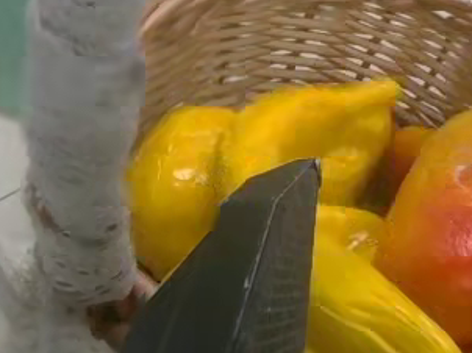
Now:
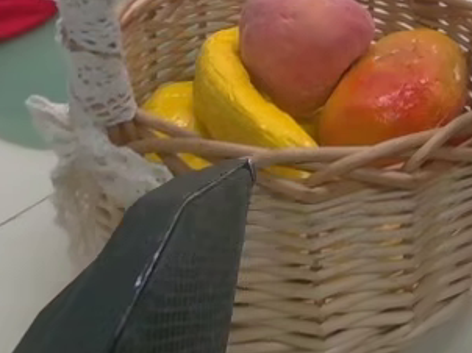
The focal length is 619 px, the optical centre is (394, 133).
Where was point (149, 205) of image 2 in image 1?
on the gripper
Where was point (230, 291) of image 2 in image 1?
on the gripper
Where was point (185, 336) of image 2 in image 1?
on the gripper
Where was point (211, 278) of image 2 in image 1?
on the gripper
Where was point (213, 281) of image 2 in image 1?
on the gripper
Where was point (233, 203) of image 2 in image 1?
on the gripper
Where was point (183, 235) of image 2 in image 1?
on the gripper
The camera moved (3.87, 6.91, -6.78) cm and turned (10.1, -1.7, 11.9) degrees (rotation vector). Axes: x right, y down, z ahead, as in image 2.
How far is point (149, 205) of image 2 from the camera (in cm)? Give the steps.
In image 1: it moves with the camera, so can't triangulate
Estimated depth ~ 7.6 cm
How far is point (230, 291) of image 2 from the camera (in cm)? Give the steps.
In image 1: it moves with the camera, so can't triangulate
Estimated depth ~ 8.8 cm
